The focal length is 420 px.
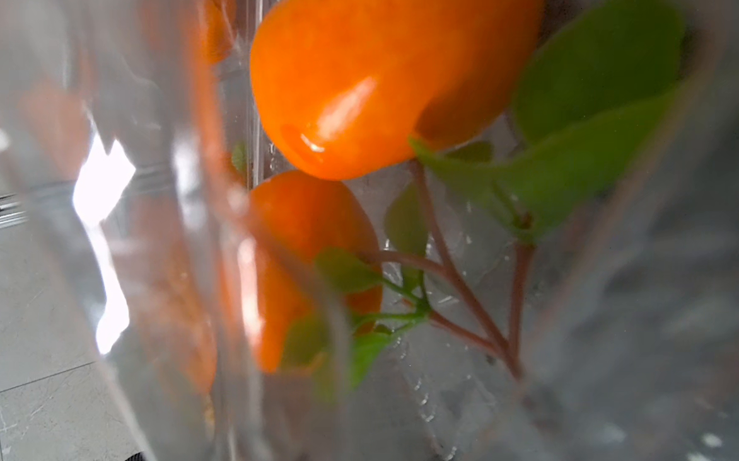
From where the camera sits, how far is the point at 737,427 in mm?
103

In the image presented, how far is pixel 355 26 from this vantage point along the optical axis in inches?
3.60

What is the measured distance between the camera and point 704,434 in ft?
0.356

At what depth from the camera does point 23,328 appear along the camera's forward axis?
1.932ft

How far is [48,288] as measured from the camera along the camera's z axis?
2.029ft

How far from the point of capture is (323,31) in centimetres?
9.4

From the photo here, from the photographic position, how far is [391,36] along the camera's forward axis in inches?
3.59

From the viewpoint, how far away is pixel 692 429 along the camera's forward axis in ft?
0.365

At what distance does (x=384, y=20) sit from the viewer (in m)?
0.091
